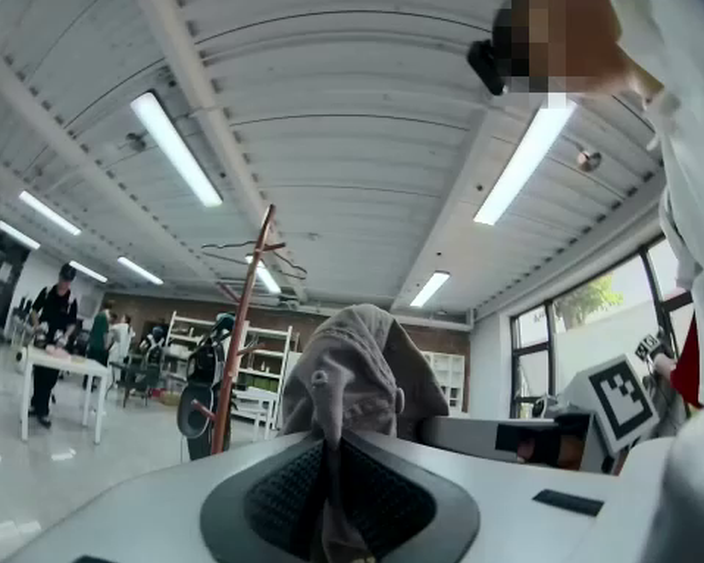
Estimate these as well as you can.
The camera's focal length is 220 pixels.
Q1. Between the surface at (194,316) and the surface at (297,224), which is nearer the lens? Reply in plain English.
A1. It looks like the surface at (297,224) is nearer.

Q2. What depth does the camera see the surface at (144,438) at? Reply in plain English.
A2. 4.9 ft.

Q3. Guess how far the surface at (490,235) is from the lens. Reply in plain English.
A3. The surface at (490,235) sits about 8.4 ft away.

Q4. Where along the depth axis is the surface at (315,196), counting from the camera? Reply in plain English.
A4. The camera is 7.7 ft from the surface at (315,196).

